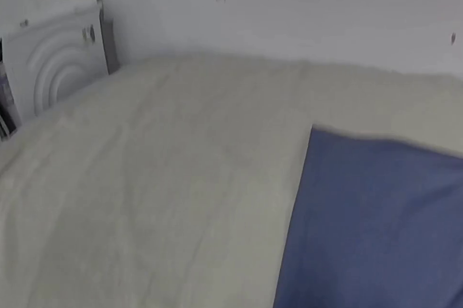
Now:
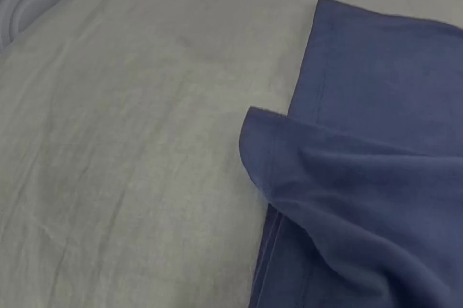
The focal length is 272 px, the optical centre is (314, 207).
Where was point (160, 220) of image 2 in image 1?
[225, 255]
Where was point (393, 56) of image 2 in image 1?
[358, 167]
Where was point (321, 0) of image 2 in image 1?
[314, 128]
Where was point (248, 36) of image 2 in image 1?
[268, 152]
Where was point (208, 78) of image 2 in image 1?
[246, 179]
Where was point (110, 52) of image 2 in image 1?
[168, 147]
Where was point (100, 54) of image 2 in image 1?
[159, 146]
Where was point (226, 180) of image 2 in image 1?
[262, 237]
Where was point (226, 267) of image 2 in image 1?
[264, 277]
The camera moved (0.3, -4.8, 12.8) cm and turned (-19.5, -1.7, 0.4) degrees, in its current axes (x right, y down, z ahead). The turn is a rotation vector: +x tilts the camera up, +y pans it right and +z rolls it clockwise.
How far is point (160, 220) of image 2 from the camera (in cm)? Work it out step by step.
Same point in image 1: (225, 255)
Lens distortion: too large to triangulate
Depth by eye ≈ 13.3 cm
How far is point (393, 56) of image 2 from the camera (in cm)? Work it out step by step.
Same point in image 1: (358, 167)
Lens distortion: too large to triangulate
Depth by eye ≈ 20.7 cm
